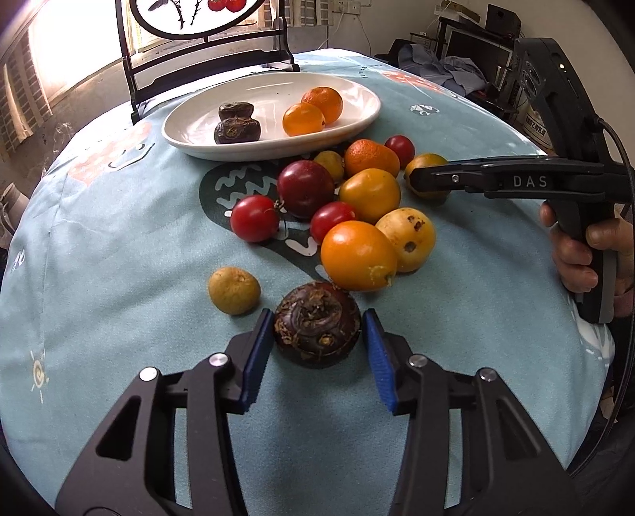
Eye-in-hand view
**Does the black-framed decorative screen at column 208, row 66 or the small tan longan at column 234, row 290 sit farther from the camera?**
the black-framed decorative screen

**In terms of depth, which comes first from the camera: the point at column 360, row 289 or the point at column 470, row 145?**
the point at column 360, row 289

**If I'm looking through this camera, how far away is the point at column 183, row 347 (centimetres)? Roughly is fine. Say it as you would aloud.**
eleven centimetres

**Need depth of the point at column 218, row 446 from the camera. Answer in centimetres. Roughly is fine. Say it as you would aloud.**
four centimetres

